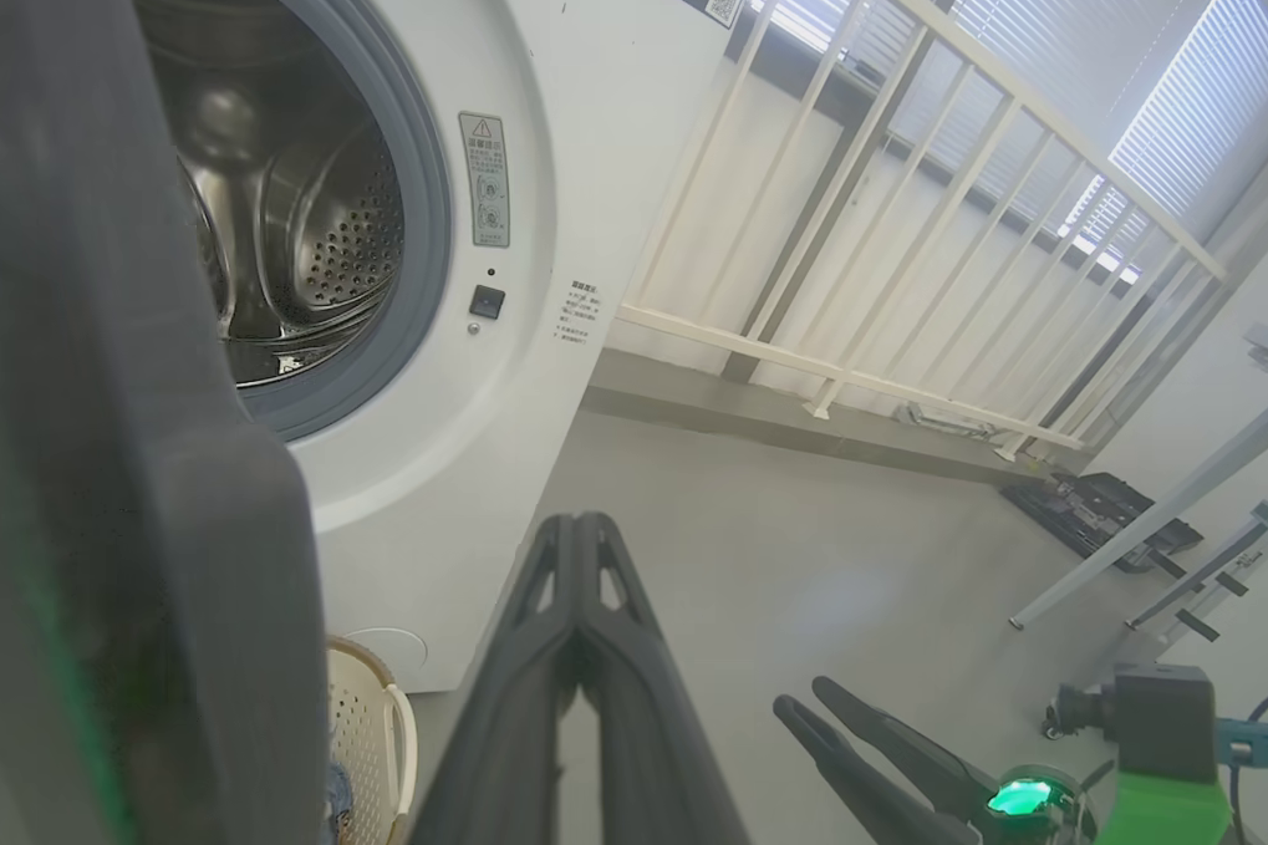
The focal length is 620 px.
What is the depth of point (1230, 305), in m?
1.983
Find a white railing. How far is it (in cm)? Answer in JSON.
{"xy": [1045, 311], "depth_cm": 171.4}
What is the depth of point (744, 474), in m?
1.395
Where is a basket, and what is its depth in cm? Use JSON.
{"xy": [371, 709], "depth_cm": 52.8}
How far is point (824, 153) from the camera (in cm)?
134.2
